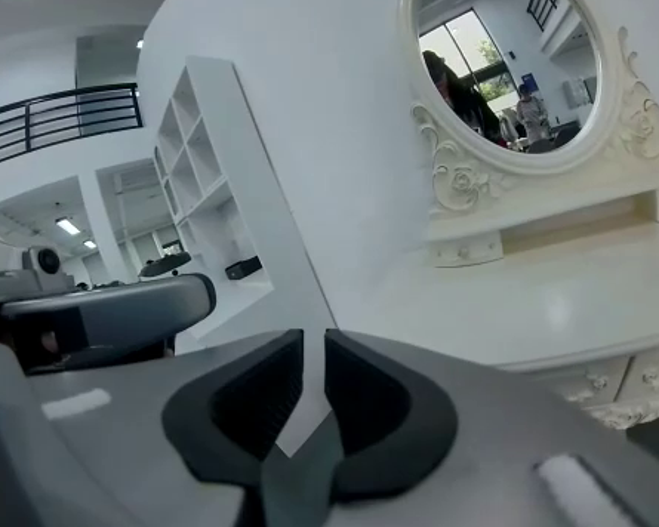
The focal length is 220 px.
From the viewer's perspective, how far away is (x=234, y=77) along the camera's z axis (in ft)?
2.66

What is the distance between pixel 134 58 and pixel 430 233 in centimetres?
450.2

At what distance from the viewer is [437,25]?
0.35 m

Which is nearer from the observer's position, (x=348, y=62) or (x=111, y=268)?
(x=348, y=62)

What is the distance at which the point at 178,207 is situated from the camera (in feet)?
4.14

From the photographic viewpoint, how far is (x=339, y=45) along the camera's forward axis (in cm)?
52.6

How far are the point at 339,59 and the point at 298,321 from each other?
1.08 m

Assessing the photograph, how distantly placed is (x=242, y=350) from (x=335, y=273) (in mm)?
957

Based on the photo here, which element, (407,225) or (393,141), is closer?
(393,141)

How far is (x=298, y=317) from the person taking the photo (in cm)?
104.2

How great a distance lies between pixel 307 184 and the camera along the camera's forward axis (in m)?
0.90

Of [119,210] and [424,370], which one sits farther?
[119,210]

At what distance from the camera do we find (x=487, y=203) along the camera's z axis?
50.5cm

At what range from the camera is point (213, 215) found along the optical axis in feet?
4.54

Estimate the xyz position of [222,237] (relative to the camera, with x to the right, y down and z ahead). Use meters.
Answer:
(-0.734, -0.162, 1.435)

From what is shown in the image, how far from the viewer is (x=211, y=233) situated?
137.3 cm

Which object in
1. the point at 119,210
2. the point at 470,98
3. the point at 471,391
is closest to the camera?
the point at 471,391

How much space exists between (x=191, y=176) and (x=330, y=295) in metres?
1.17

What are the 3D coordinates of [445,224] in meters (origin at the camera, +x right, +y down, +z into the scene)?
(0.317, -0.098, 0.571)

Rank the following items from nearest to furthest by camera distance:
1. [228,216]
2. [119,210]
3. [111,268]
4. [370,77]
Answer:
1. [370,77]
2. [228,216]
3. [111,268]
4. [119,210]

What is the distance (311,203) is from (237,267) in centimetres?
65.7

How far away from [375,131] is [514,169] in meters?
0.42

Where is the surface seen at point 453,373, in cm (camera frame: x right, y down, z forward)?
(4.2, 3.9, 7.0)
